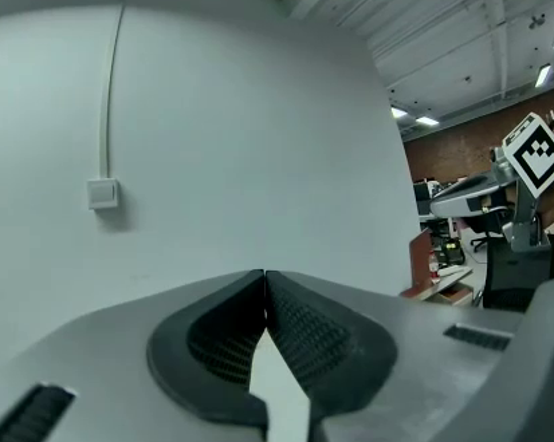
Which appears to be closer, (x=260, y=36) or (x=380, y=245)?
(x=260, y=36)

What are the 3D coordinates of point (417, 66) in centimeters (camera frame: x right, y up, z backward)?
(198.7, 197.3, -194.6)

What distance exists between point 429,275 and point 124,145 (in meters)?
1.98

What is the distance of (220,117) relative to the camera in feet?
2.35

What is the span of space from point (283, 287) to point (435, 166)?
22.196 feet

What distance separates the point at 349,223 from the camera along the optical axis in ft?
3.58

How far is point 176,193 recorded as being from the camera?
2.095 feet

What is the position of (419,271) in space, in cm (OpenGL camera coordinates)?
(113.3, -44.5, -149.8)

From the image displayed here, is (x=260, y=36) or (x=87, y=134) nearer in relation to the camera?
(x=87, y=134)

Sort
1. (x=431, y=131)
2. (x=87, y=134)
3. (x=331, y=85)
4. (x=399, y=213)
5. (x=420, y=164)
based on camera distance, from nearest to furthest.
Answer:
(x=87, y=134) → (x=331, y=85) → (x=399, y=213) → (x=431, y=131) → (x=420, y=164)

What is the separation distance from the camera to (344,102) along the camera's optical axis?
44.93 inches

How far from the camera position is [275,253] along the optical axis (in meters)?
0.84

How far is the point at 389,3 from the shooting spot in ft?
3.22

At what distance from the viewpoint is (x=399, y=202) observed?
1426 mm

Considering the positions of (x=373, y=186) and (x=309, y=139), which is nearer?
(x=309, y=139)

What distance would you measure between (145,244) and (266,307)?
24.72 inches

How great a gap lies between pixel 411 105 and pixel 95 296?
500.3cm

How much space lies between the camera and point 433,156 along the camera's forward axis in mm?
4885

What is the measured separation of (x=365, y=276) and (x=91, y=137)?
4.700ft

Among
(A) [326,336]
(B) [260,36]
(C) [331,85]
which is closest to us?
(A) [326,336]

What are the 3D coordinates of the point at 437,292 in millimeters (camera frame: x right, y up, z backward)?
(1136, -560, -1270)

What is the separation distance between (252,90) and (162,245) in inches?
29.66

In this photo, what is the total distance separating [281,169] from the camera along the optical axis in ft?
2.83
